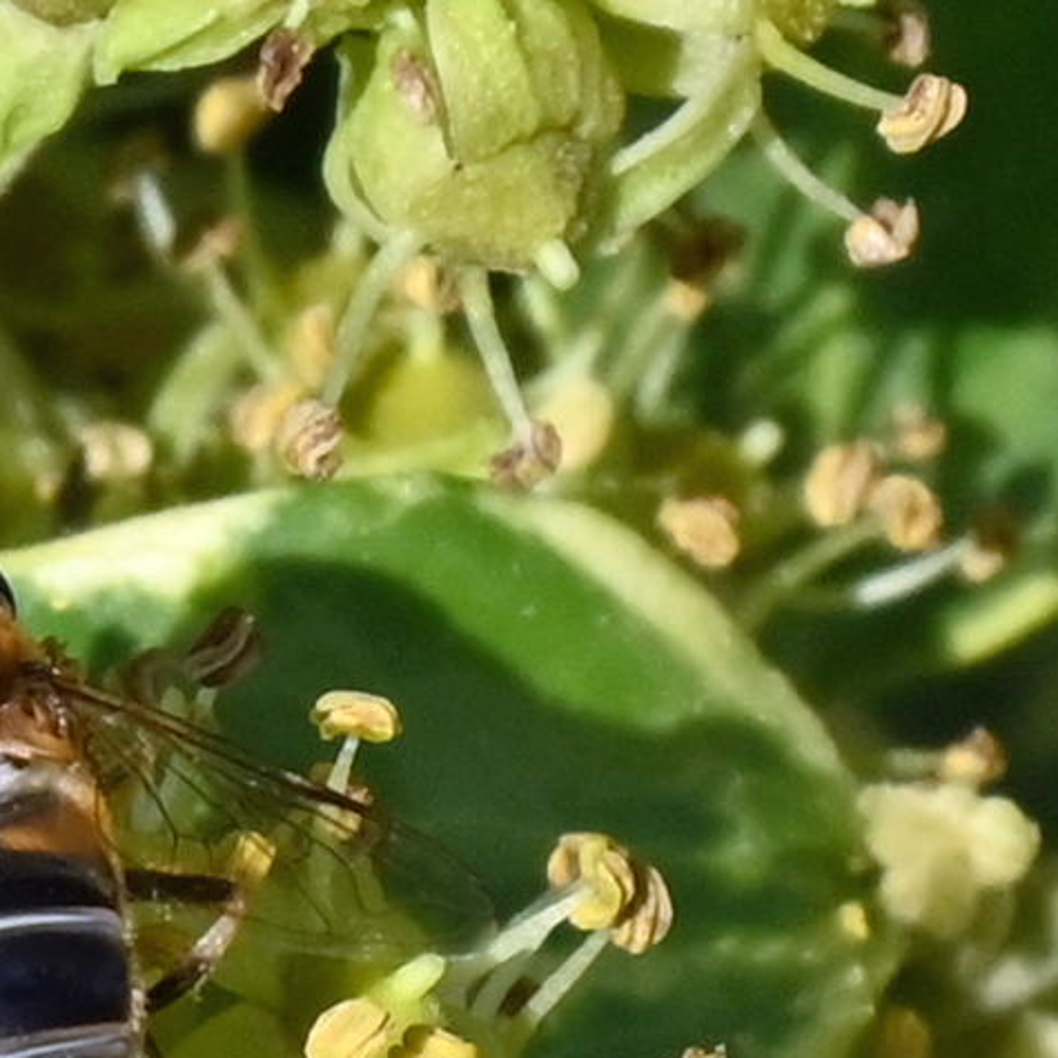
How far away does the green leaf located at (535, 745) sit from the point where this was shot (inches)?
4.3 inches
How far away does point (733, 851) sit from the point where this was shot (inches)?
4.3 inches
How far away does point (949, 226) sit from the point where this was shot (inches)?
4.8 inches
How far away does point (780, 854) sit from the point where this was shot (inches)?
4.3 inches
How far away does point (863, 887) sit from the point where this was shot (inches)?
4.3 inches
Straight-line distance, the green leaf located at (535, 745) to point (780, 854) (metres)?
0.005 metres
